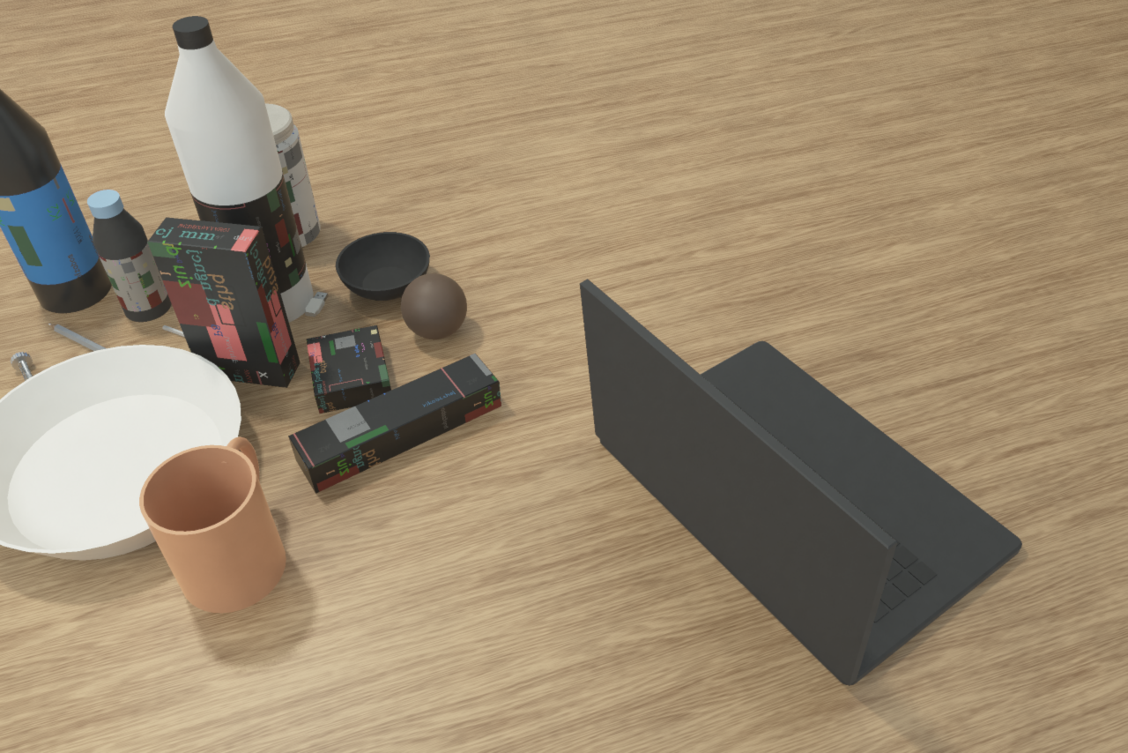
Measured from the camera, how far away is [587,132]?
1.296 meters

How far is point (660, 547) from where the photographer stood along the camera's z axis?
0.839m

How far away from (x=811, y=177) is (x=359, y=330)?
58.6cm

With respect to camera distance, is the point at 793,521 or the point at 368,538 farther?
the point at 368,538

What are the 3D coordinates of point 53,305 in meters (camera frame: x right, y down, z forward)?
(-0.540, -0.075, 1.054)

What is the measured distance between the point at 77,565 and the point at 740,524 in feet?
1.802

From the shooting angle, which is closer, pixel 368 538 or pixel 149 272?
pixel 368 538

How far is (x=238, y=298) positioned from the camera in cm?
90.0

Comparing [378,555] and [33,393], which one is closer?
[378,555]

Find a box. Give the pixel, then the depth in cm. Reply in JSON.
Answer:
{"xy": [395, 421], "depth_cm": 89.6}

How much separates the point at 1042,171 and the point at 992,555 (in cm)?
61.2

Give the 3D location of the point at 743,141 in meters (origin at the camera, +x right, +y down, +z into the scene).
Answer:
(0.229, -0.300, 1.275)

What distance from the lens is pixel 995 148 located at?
125.5 centimetres

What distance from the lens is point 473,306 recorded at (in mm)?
1059

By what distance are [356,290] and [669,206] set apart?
386mm

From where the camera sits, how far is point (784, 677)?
75.4 centimetres

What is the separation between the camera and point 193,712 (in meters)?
0.742

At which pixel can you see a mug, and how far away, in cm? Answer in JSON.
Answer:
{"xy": [224, 549], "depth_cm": 74.9}

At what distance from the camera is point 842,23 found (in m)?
1.499
